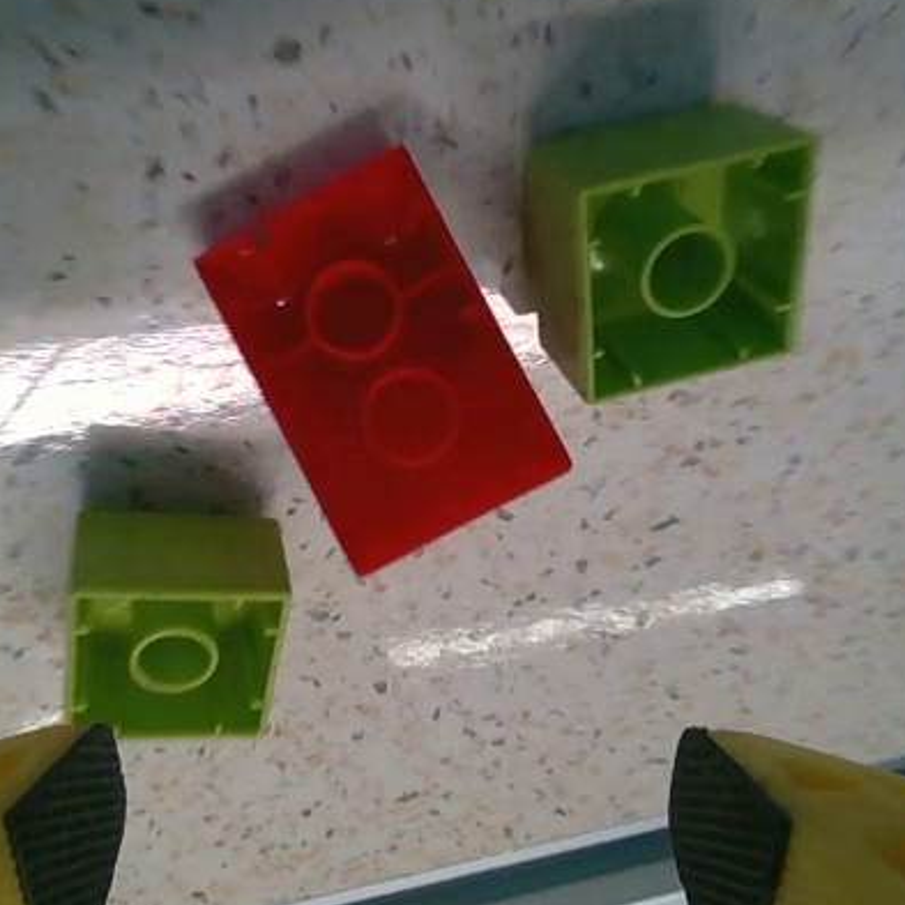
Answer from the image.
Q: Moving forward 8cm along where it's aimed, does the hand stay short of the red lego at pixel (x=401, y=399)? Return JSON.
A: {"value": false}
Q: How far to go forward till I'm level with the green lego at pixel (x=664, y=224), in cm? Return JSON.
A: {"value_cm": 4.8}
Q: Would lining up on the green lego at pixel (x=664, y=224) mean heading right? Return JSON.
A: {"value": true}
